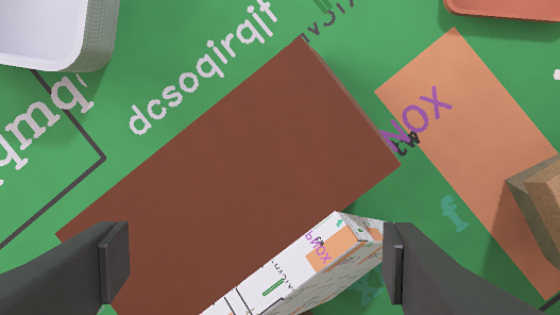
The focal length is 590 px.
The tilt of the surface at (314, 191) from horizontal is 0 degrees.
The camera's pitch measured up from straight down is 10 degrees.
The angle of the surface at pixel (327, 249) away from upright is 71 degrees.
